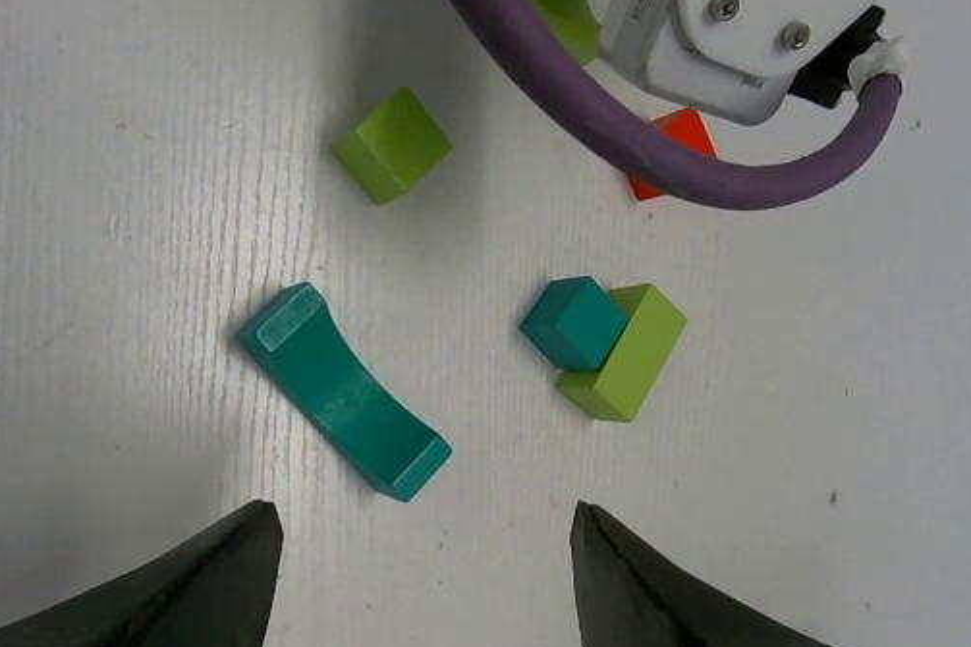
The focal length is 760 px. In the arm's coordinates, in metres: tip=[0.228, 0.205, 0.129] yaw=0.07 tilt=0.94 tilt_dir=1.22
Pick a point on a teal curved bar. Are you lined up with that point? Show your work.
Teal curved bar: at (344, 393)
Where the gripper would land if it went straight down: (264, 469)
Gap right in the picture ≈ 0.024 m
Gap up in the picture ≈ 0.026 m
Picture right, in the arm's axes = (cos(yaw), sin(yaw)) = (cos(0.07), sin(0.07)) = (0.998, 0.070)
Picture up, in the arm's axes = (-sin(yaw), cos(yaw)) = (-0.070, 0.998)
Move = gap right * picture right + gap up * picture up = 0.024 * (0.998, 0.070) + 0.026 * (-0.070, 0.998) = (0.022, 0.028) m
Goal = tip + move = (0.228, 0.205) + (0.022, 0.028) = (0.250, 0.233) m
Length of the move = sqrt(0.022^2 + 0.028^2) = 0.036 m
Lined up (within 0.02 m)? 0.036 >= 0.02, so no
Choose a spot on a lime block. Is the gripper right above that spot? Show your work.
Lime block: at (626, 354)
Where the gripper would land if it went straight down: (264, 469)
Gap right in the picture ≈ 0.132 m
Gap up in the picture ≈ 0.042 m
Picture right, in the arm's axes = (cos(yaw), sin(yaw)) = (cos(0.07), sin(0.07)) = (0.998, 0.070)
Picture up, in the arm's axes = (-sin(yaw), cos(yaw)) = (-0.070, 0.998)
Move = gap right * picture right + gap up * picture up = 0.132 * (0.998, 0.070) + 0.042 * (-0.070, 0.998) = (0.129, 0.051) m
Goal = tip + move = (0.228, 0.205) + (0.129, 0.051) = (0.357, 0.256) m
Length of the move = sqrt(0.129^2 + 0.051^2) = 0.139 m
Lined up (within 0.02 m)? 0.139 >= 0.02, so no
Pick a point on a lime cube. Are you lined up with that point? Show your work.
Lime cube: at (392, 143)
Where the gripper would land if it went straight down: (264, 469)
Gap right in the picture ≈ 0.033 m
Gap up in the picture ≈ 0.105 m
Picture right, in the arm's axes = (cos(yaw), sin(yaw)) = (cos(0.07), sin(0.07)) = (0.998, 0.070)
Picture up, in the arm's axes = (-sin(yaw), cos(yaw)) = (-0.070, 0.998)
Move = gap right * picture right + gap up * picture up = 0.033 * (0.998, 0.070) + 0.105 * (-0.070, 0.998) = (0.026, 0.107) m
Goal = tip + move = (0.228, 0.205) + (0.026, 0.107) = (0.254, 0.312) m
Length of the move = sqrt(0.026^2 + 0.107^2) = 0.110 m
Lined up (within 0.02 m)? 0.110 >= 0.02, so no
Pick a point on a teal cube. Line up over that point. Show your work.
Teal cube: at (572, 321)
Where the gripper would land if it went straight down: (264, 469)
Gap right in the picture ≈ 0.106 m
Gap up in the picture ≈ 0.053 m
Picture right, in the arm's axes = (cos(yaw), sin(yaw)) = (cos(0.07), sin(0.07)) = (0.998, 0.070)
Picture up, in the arm's axes = (-sin(yaw), cos(yaw)) = (-0.070, 0.998)
Move = gap right * picture right + gap up * picture up = 0.106 * (0.998, 0.070) + 0.053 * (-0.070, 0.998) = (0.102, 0.060) m
Goal = tip + move = (0.228, 0.205) + (0.102, 0.060) = (0.330, 0.265) m
Length of the move = sqrt(0.102^2 + 0.060^2) = 0.118 m
Lined up before moving (within 0.02 m)? 0.118 >= 0.02, so no
